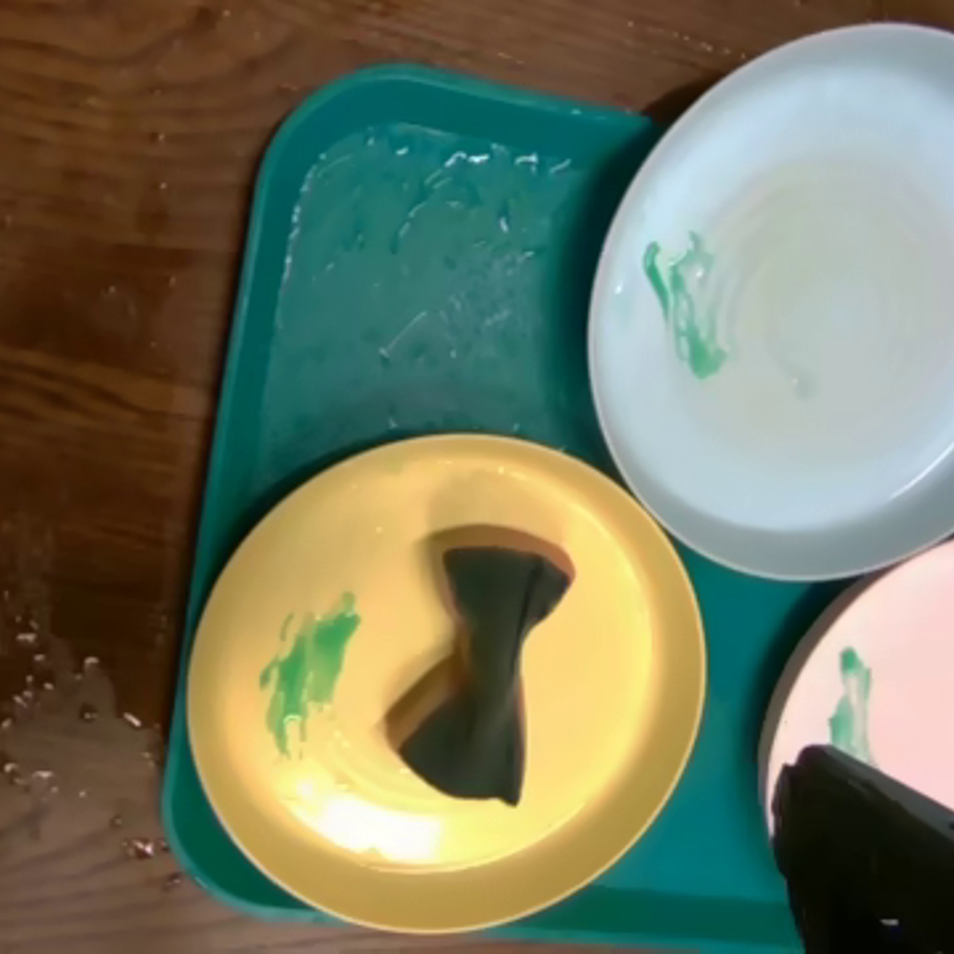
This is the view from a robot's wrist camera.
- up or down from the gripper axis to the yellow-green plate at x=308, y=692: down
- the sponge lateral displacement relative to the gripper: 4.2cm to the right
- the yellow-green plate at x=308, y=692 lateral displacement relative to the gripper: 2.0cm to the left
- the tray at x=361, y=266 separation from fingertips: 23.0cm
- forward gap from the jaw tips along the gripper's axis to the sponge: 17.0cm
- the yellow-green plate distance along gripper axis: 18.1cm
